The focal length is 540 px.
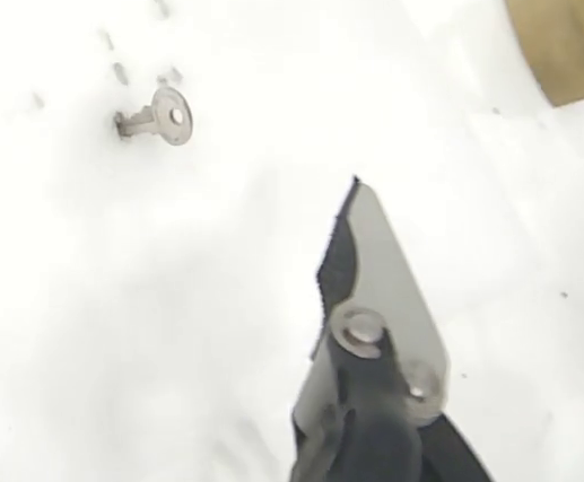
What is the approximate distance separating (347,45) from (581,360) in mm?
142

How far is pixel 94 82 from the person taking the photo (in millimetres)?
183

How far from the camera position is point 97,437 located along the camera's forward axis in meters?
0.190

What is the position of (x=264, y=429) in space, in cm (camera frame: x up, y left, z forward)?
(-6.7, 1.0, 20.2)

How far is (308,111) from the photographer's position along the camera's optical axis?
20.0 centimetres

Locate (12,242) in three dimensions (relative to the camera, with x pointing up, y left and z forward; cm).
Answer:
(-0.2, 9.9, 18.0)

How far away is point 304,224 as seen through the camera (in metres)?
0.201

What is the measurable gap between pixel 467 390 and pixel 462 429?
0.014m

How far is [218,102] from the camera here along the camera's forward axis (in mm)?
193

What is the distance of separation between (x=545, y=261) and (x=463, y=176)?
0.043 meters

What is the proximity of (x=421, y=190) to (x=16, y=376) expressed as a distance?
6.35 inches

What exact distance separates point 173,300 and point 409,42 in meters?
0.128

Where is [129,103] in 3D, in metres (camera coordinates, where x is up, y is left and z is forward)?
(0.050, 0.057, 0.186)

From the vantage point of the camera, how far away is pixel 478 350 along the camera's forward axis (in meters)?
0.217

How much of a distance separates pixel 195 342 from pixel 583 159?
157mm

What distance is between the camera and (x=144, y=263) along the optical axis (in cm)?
19.0

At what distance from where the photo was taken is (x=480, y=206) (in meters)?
0.215

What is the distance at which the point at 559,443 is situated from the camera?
0.225 meters
